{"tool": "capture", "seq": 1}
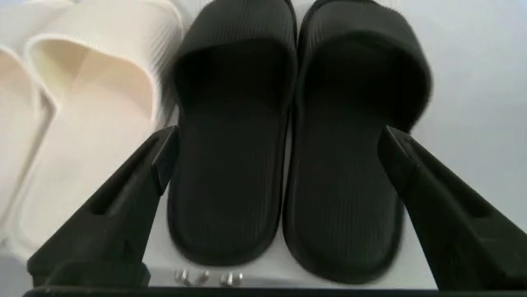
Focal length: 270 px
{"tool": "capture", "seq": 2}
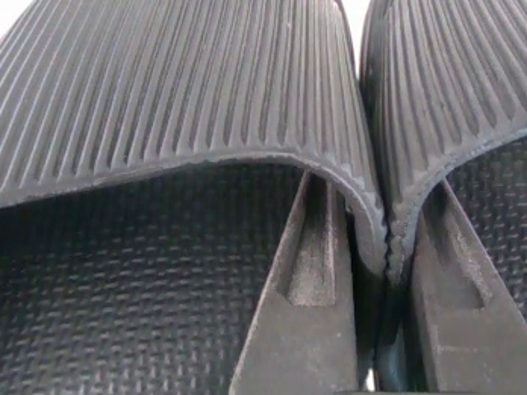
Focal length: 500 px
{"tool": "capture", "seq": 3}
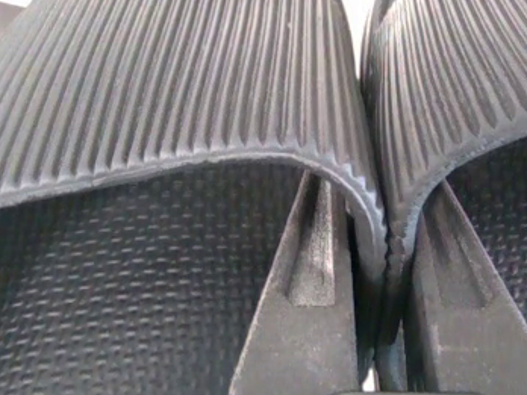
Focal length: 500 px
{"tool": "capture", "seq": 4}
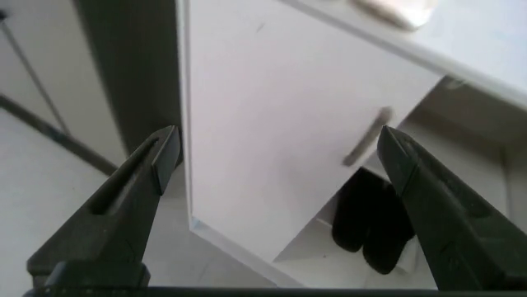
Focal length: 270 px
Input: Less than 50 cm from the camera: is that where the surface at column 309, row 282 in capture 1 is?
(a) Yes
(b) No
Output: a
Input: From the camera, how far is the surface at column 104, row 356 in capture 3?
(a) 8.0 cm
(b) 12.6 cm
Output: b
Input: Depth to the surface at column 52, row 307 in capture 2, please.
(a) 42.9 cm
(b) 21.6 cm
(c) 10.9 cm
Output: c
